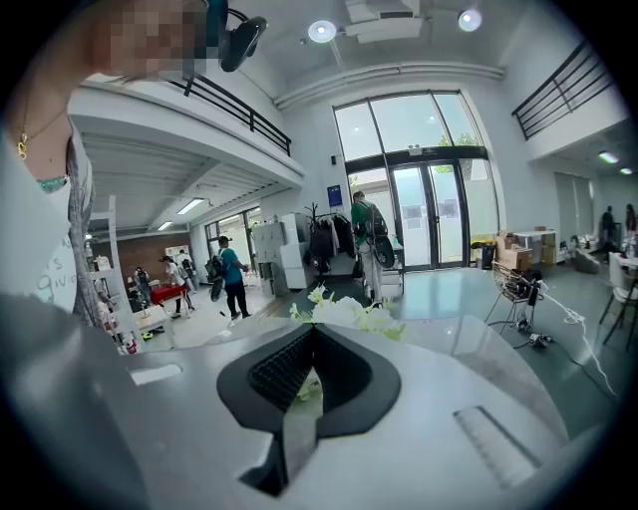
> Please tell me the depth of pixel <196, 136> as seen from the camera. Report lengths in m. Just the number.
1.139
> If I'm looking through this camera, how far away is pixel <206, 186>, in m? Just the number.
2.687
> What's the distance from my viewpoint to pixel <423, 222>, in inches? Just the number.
110.4
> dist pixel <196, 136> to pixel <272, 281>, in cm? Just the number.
301.9
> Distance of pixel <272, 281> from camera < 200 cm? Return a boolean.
false
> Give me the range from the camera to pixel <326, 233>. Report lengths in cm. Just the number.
263.7
